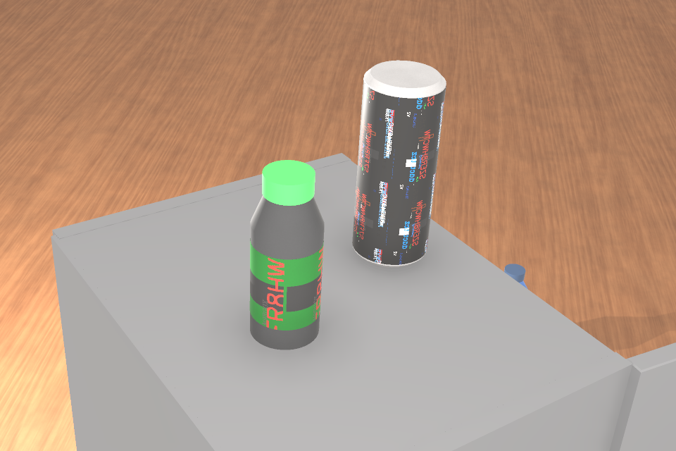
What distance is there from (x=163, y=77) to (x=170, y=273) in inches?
68.18

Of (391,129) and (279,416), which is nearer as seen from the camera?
(279,416)

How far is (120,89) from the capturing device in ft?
7.368

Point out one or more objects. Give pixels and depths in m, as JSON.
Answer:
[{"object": "bottle", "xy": [286, 258], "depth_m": 0.560}]

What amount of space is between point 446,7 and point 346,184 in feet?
7.171

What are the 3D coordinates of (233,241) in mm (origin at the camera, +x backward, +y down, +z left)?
(-696, 11, 74)

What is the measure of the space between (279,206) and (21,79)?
6.173ft

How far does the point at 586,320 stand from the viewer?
5.181 ft

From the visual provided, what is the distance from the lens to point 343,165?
80.1 cm

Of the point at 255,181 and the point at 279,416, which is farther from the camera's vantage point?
the point at 255,181

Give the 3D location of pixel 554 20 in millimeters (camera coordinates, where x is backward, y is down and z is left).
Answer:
(-2801, -584, -618)

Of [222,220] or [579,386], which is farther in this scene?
[222,220]

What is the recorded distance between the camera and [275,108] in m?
2.204

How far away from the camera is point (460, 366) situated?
591 mm

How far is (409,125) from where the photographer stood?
61.6 centimetres

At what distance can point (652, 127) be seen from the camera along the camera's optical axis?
2220mm

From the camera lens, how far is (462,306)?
642mm

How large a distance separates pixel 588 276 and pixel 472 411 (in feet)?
3.889
